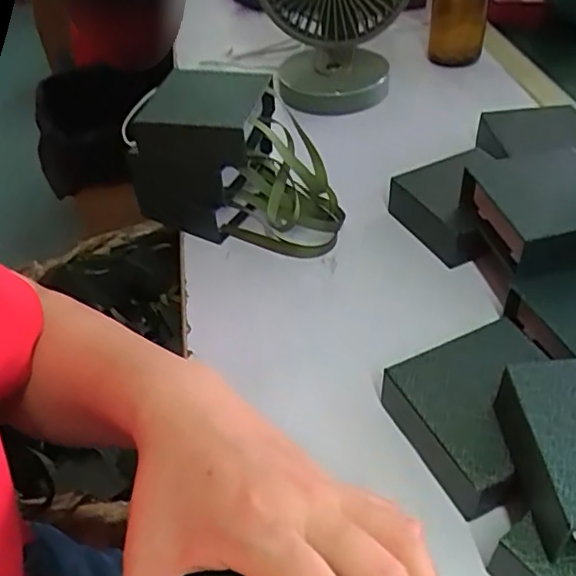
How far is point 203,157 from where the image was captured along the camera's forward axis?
45.5 centimetres

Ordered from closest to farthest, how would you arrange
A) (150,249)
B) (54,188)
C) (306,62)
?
(306,62) → (150,249) → (54,188)

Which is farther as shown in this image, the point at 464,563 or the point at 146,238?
the point at 146,238

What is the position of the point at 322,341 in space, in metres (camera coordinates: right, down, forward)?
(0.026, 0.041, 0.456)

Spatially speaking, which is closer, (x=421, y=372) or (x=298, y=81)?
(x=421, y=372)

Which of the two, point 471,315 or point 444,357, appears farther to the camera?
point 471,315

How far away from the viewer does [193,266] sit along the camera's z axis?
0.496m

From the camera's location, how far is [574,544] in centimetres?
27.9

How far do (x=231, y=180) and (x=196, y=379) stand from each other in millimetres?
225

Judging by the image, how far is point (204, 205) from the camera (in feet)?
1.619

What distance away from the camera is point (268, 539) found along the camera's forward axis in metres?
0.216

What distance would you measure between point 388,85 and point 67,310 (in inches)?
16.09

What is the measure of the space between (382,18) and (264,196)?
9.73 inches

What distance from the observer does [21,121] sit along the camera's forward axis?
49.42 inches

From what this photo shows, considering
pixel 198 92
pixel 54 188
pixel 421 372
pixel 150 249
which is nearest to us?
pixel 421 372

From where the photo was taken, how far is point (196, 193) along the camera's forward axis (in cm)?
49.3

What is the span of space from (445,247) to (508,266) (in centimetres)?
6.5

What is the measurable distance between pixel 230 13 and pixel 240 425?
75.3 centimetres

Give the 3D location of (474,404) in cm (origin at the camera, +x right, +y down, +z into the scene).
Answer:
(10.6, 6.6, 34.1)

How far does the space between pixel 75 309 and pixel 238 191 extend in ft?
0.532

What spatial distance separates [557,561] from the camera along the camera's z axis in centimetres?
27.5

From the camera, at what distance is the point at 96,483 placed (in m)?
0.729

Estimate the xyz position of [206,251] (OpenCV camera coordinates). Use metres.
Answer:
(-0.068, -0.030, 0.499)
